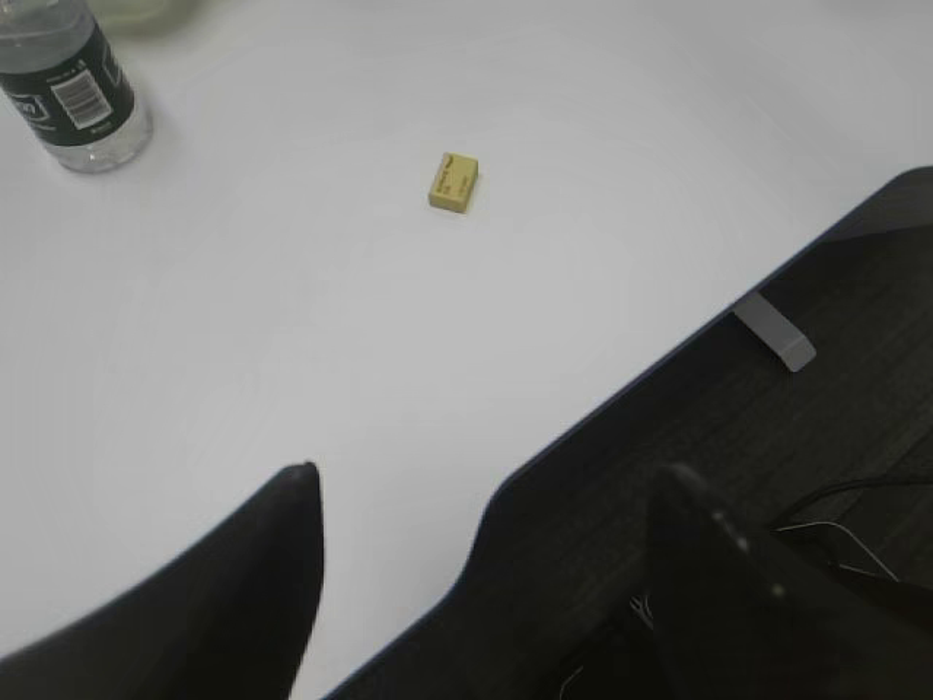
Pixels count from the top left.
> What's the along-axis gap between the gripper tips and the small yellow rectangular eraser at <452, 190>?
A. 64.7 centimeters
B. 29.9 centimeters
B.
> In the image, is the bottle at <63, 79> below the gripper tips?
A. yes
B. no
B.
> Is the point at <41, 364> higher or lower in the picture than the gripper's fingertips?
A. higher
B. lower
A.
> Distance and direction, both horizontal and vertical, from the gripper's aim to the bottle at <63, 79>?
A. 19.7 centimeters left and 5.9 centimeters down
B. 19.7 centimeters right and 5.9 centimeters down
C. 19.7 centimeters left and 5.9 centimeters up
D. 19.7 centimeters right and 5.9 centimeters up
C.
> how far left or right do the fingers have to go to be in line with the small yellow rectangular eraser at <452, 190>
1.2 centimeters left
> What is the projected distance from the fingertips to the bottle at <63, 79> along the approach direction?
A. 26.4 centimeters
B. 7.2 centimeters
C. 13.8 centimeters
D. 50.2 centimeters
A.
